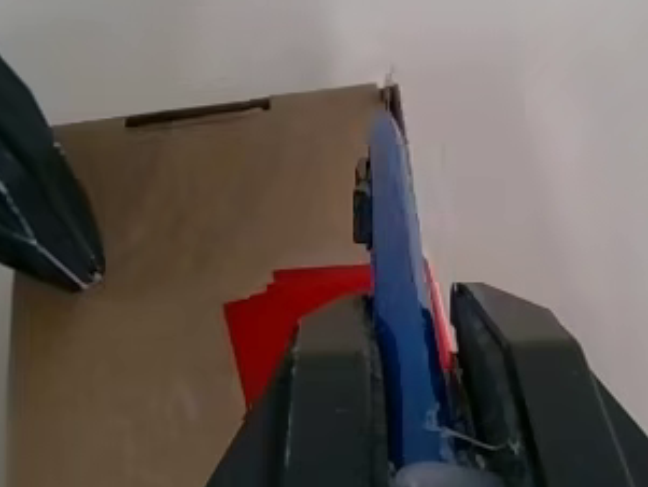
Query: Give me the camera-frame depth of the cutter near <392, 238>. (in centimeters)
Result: 10.1 cm
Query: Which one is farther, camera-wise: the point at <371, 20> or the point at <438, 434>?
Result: the point at <371, 20>
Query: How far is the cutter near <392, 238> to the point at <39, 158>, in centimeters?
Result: 9.2 cm
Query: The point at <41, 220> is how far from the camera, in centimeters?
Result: 16.4 cm
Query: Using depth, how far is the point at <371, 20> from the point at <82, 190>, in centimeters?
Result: 15.0 cm
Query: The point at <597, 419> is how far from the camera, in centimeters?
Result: 6.8 cm
